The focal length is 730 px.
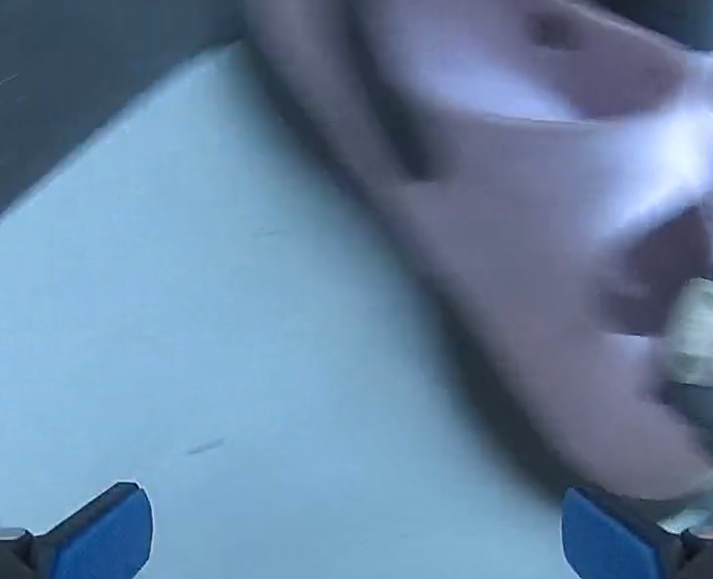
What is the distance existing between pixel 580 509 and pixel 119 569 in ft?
0.288

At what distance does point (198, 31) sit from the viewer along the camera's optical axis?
0.276 meters

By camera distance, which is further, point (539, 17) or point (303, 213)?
point (303, 213)

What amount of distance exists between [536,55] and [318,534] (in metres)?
0.171

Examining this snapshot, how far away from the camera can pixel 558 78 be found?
8.36 inches

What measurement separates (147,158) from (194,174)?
0.019 metres

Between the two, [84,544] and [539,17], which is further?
[539,17]

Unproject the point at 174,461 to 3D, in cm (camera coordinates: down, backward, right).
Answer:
(5.7, -23.1, -6.0)

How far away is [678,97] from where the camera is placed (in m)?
0.200

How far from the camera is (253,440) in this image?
239mm

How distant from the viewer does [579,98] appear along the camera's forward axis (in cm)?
21.1

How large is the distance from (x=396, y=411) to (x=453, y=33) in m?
0.129

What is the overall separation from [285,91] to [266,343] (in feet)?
0.327

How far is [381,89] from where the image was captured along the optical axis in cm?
22.7

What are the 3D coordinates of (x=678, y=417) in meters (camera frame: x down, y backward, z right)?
(0.039, -0.211, 0.101)

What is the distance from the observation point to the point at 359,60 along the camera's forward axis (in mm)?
229

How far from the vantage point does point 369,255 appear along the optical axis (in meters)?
0.266

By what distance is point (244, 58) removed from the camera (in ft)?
0.909

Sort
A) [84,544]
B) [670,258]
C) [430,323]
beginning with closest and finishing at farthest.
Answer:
[84,544], [670,258], [430,323]

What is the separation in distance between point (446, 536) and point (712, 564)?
16.6 centimetres

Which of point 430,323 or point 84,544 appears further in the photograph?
point 430,323

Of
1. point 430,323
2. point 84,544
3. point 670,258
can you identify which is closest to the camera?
point 84,544

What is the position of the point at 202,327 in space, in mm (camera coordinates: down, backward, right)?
(13, -246, -53)
